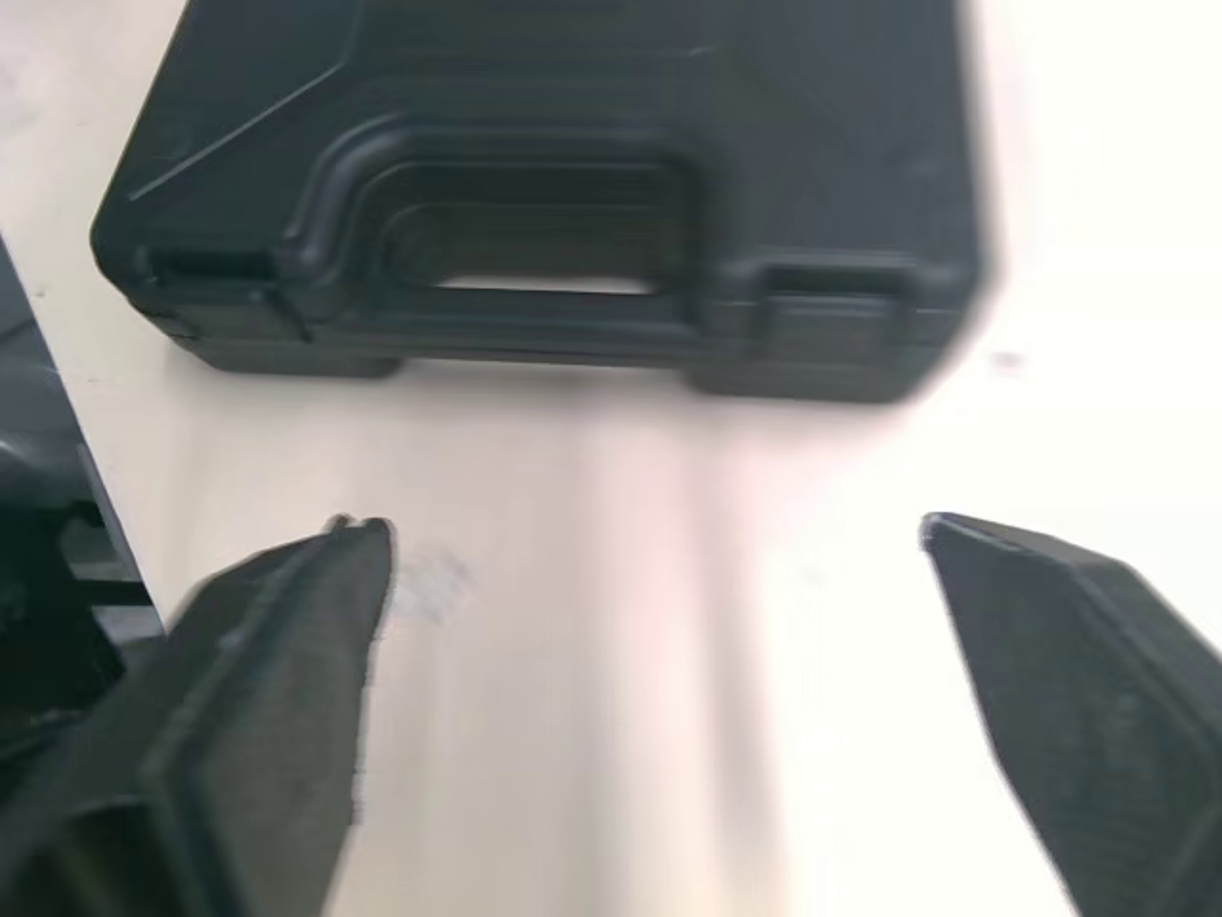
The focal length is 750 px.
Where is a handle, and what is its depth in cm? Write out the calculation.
Position in the image: (535, 329)
Edges: (496, 350), (500, 136)
Span in pixels = sqrt((500 - 496)**2 + (350 - 136)**2) = 214 px
True span ~ 5.4 cm
Distance from the camera = focal length * true span / span in pixels = 750 * 5.4 / 214 = 18.9 cm
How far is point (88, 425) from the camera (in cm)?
23.7
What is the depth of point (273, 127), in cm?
19.3
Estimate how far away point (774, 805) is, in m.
0.177
